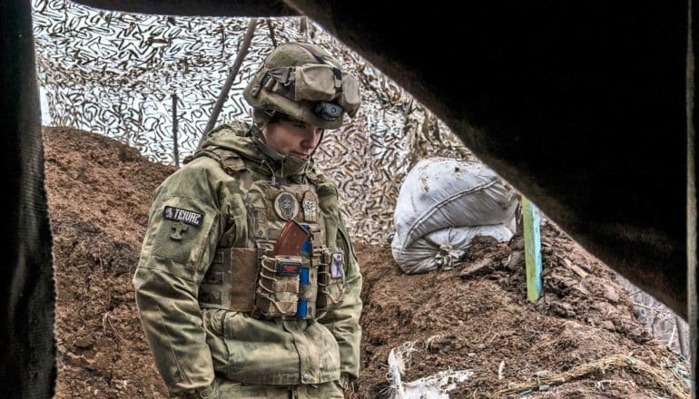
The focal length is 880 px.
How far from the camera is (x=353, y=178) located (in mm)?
6781

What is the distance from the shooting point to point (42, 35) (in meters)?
6.40

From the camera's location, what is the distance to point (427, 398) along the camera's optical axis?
16.1 feet

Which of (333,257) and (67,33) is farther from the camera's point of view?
(67,33)

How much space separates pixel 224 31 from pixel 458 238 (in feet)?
7.69

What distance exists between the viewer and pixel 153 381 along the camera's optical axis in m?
5.36

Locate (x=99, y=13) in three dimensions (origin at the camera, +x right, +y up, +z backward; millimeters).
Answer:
(-1806, 1347, -6383)

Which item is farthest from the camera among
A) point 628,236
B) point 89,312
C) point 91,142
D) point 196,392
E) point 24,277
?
point 91,142

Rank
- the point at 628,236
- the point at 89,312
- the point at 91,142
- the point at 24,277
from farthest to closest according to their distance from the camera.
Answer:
1. the point at 91,142
2. the point at 89,312
3. the point at 628,236
4. the point at 24,277

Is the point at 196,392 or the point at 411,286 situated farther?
the point at 411,286

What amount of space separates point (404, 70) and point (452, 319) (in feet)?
15.1

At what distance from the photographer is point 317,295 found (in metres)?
3.14

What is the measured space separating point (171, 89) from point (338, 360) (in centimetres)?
404

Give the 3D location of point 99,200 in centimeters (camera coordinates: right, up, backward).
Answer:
(-184, -1, -651)

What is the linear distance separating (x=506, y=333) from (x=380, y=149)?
6.62 ft

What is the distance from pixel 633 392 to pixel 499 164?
11.8ft

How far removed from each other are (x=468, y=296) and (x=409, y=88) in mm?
4684

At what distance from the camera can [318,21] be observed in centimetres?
123

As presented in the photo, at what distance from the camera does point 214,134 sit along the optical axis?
3.08 meters

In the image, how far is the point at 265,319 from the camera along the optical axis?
9.71 feet

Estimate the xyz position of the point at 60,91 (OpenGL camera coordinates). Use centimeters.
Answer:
(-217, 81, -662)

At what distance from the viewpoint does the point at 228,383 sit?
9.36 ft

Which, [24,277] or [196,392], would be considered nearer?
[24,277]
